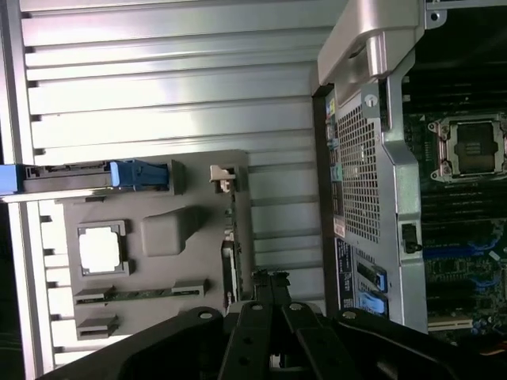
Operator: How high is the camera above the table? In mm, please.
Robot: 361 millimetres
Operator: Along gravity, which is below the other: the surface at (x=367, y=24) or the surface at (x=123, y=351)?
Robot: The surface at (x=367, y=24)
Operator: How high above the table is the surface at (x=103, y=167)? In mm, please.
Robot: 151 millimetres
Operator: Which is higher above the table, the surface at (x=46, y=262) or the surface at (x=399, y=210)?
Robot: The surface at (x=399, y=210)
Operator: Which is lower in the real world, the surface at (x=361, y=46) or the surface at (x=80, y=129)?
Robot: The surface at (x=80, y=129)
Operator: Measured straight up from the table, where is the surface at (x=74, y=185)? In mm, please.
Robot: 152 millimetres
